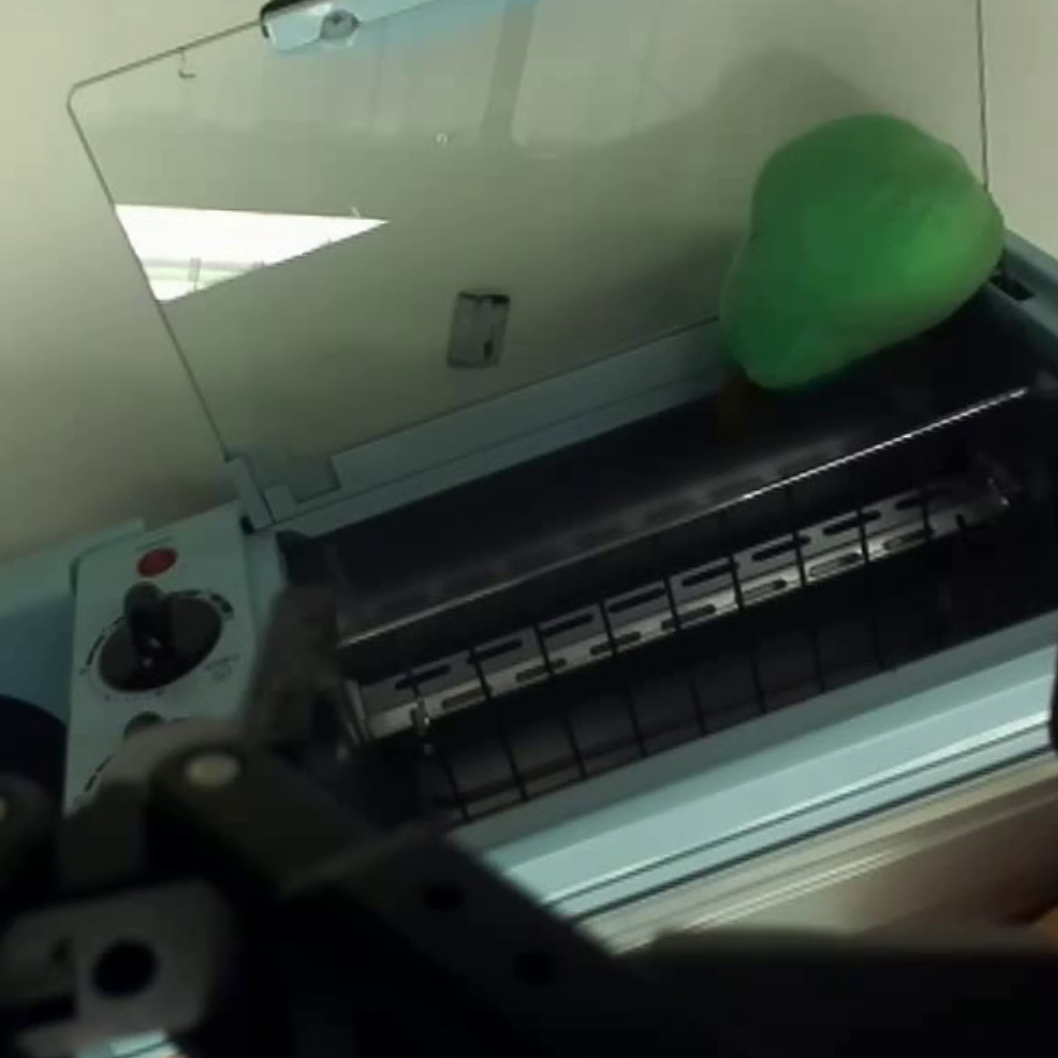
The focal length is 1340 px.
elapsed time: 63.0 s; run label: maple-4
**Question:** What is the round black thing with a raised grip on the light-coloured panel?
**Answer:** It is a control knob.

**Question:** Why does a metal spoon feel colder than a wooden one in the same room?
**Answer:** Metal conducts heat away from your hand faster than wood does.

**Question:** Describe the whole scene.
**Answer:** A light blue toaster oven with its clear door open is seen at a tilt, showing a dark interior with a wire rack. A rounded green object sits near the far end of the opening, against the clear door. Dark gripper parts cover much of the bottom of the view, and a control panel with a black knob is on the left.

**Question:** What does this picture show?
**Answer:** It shows a robot gripper's view of an open light blue toaster oven with a green, pear-like object by its door.

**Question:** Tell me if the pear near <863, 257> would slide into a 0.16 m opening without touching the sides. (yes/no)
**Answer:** yes

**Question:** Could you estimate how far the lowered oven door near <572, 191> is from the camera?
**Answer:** 0.436 m

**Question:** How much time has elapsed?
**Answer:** 63.0 s

